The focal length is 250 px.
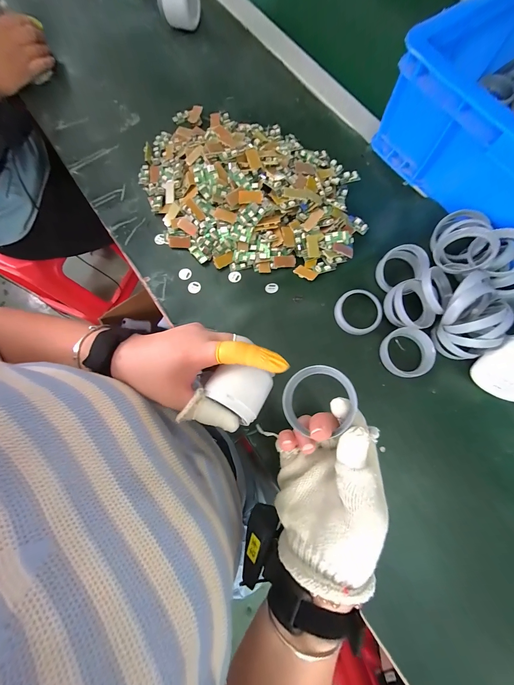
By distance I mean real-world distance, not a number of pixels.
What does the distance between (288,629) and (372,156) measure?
57.5 cm

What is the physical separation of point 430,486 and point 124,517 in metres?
0.343

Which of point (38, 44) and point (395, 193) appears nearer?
point (395, 193)

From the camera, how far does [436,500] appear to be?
1.019 ft

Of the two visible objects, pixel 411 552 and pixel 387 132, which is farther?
pixel 387 132

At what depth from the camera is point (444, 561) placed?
0.979ft

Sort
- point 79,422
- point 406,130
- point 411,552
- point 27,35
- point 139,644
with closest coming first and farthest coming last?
point 139,644
point 79,422
point 411,552
point 406,130
point 27,35

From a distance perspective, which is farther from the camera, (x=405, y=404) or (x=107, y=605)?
(x=405, y=404)

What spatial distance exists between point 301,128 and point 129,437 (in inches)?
19.55

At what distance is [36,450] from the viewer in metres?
0.158

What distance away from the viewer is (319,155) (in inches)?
15.61

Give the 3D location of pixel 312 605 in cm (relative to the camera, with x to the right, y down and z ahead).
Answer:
(4.4, 20.6, 19.7)

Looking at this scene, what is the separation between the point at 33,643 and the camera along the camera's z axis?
0.383ft

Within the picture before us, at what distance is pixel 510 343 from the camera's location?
0.281 m

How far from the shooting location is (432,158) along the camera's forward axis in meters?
0.332

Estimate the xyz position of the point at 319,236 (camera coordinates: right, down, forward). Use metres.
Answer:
(0.085, -0.145, 0.344)

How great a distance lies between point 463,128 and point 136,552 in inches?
19.81

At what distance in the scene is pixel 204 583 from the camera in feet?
0.568

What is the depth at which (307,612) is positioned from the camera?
19.8 centimetres

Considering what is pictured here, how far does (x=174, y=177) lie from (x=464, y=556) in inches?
24.03

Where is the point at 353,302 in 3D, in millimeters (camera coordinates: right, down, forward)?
(126, -52, 328)

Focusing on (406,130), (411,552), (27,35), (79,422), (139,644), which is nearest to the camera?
(139,644)

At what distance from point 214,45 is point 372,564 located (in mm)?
787
